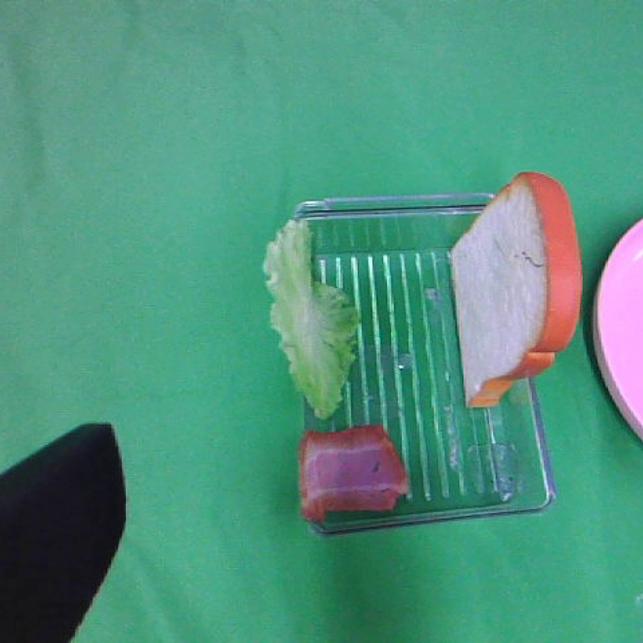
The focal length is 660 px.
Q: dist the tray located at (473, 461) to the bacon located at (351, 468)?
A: Approximately 7.5 centimetres
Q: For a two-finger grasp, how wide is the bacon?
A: Approximately 4.7 centimetres
